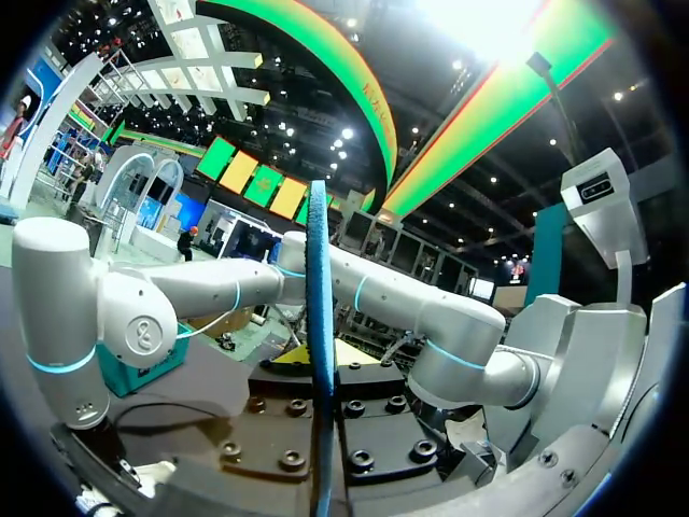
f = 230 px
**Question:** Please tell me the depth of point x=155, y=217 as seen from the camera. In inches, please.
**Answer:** 178.8 in.

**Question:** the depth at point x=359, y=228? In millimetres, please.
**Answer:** 2395 mm.

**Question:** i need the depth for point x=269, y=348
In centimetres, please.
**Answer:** 320.5 cm.

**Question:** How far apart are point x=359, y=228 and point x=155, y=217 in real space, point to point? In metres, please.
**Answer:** 5.473 m.

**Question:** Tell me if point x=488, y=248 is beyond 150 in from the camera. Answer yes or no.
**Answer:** Yes.

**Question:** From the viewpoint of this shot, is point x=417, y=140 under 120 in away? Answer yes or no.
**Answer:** No.

